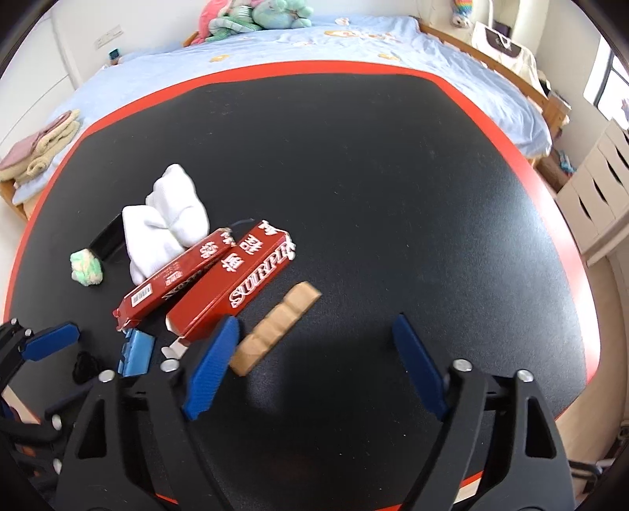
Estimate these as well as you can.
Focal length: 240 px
point (304, 137) camera distance = 191mm.
estimated depth of the tan segmented block = 115mm.
